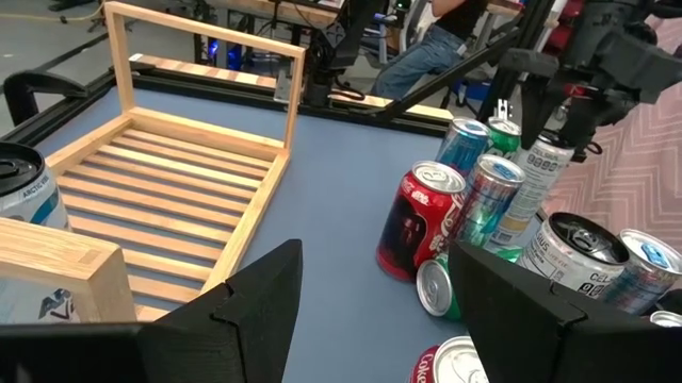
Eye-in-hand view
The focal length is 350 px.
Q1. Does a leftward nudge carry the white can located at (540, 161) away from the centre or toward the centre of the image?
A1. toward the centre

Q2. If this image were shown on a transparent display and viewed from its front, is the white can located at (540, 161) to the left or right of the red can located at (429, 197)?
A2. right

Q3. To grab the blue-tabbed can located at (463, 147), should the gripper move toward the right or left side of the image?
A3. right

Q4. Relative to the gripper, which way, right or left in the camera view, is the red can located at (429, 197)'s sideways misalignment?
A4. right

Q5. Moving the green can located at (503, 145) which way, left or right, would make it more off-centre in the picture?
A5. right

